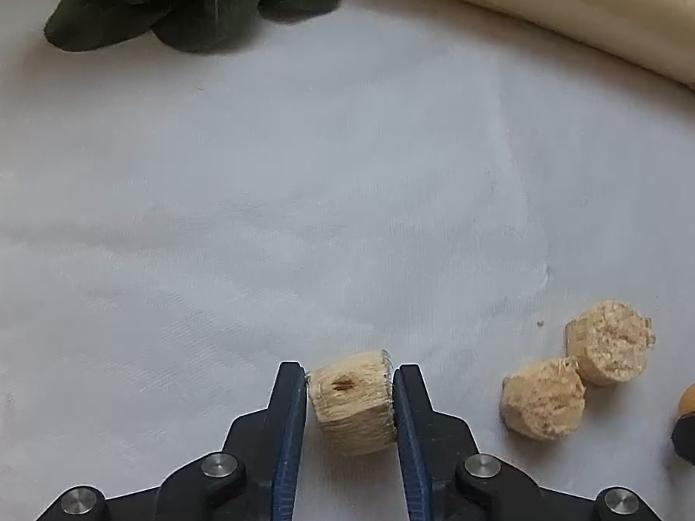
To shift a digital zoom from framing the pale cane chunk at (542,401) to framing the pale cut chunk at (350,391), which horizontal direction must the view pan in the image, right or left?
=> Left.
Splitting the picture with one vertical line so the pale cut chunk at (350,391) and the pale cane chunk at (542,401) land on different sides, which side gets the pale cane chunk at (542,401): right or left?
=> Right.
